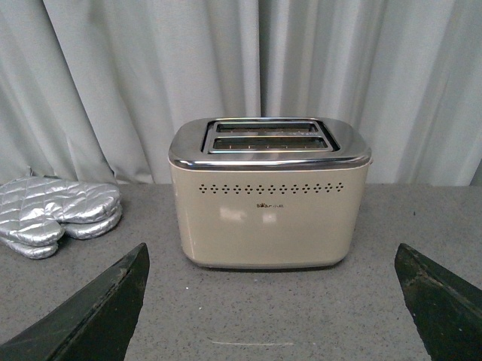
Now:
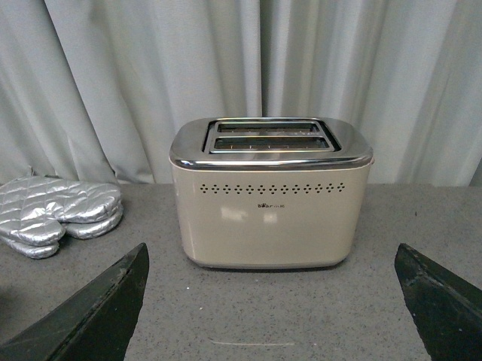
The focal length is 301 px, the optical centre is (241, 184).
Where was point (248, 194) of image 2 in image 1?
[247, 194]
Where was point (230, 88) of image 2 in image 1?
[228, 88]
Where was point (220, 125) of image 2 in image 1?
[219, 126]
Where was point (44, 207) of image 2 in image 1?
[43, 208]
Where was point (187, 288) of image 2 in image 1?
[187, 288]
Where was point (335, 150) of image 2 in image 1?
[334, 149]
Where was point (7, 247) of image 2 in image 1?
[6, 248]
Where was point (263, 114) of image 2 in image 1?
[262, 114]
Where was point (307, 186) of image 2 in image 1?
[306, 186]
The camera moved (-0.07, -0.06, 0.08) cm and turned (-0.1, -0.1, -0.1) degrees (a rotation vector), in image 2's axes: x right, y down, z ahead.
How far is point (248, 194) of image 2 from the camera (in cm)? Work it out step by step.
Match in image 1: (247, 194)
Lens distortion: small
With the camera's turn undone = (247, 194) rotated by (0.1, 0.1, 0.1) degrees = (248, 193)
Parallax in y = 193 - 194 = -1 px, too small to triangulate
Depth by eye ≈ 35.2 cm
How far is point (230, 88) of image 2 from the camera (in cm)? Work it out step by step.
Match in image 1: (228, 88)
Lens distortion: small
With the camera's turn undone = (228, 88) rotated by (0.1, 0.1, 0.1) degrees = (229, 87)
Parallax in x = 229 - 230 = -1 px, too small to triangulate
Depth by eye ≈ 56.2 cm
